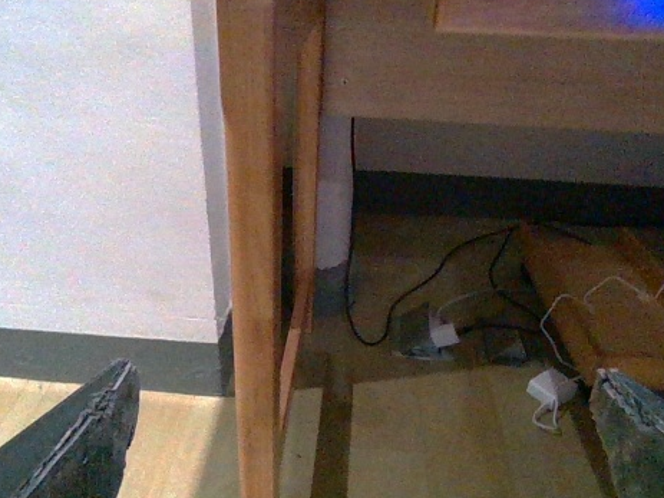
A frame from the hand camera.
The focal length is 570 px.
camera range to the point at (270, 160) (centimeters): 40.7
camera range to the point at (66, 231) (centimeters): 77.6
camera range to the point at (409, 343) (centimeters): 105.0
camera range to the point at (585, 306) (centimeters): 96.1
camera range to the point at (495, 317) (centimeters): 112.6
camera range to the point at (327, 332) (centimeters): 108.7
